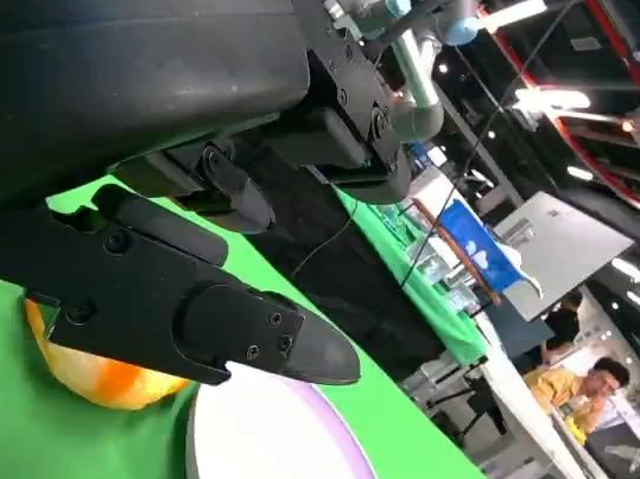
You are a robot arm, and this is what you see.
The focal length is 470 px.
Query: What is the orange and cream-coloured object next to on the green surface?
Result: A round white dish
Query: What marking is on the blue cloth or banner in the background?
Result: A white leaf-like or petal-like shape
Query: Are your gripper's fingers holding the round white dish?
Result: No, the dish is sitting on the green surface below the fingers.
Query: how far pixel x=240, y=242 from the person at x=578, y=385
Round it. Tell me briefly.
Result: approx 2.7 meters
